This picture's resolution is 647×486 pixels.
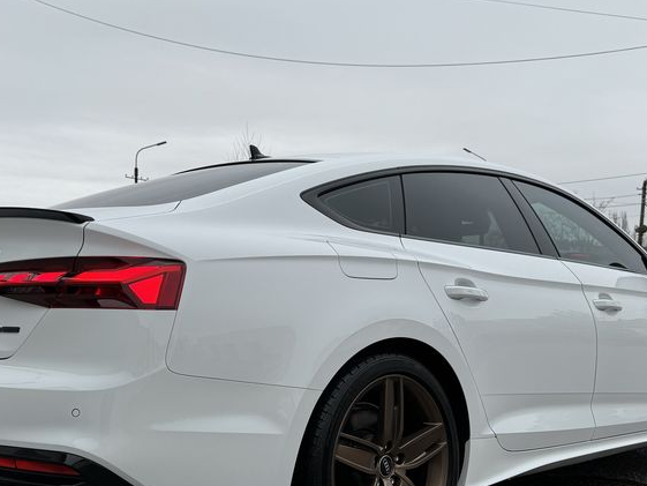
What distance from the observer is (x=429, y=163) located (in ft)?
12.1

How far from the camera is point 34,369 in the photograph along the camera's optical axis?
8.08 feet

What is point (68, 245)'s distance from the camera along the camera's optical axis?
2.55 m

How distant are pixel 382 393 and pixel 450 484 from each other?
0.47m

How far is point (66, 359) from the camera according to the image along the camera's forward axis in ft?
8.02

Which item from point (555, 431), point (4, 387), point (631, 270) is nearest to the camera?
point (4, 387)

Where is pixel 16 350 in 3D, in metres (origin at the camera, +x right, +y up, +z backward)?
(-0.91, -0.32, -2.53)

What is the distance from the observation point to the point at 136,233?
99.5 inches

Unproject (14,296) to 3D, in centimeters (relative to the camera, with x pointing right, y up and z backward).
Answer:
(-93, -16, -259)

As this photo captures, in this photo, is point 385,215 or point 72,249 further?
point 385,215

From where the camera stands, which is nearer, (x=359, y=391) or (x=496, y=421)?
(x=359, y=391)

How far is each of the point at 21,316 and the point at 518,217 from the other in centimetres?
231

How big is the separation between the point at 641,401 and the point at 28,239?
3066mm

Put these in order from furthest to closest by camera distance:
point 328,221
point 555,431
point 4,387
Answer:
point 555,431
point 328,221
point 4,387

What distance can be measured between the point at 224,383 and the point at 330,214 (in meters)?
0.85

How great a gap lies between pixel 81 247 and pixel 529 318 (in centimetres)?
190

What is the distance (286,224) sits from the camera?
2979mm

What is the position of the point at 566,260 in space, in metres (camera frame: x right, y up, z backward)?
(1.11, -0.08, -4.09)

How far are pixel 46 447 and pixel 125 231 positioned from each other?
2.12 ft

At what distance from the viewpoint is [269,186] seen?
3088mm

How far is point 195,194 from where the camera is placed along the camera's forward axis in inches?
121

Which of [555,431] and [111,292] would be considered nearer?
[111,292]

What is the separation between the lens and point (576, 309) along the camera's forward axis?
3.88 meters
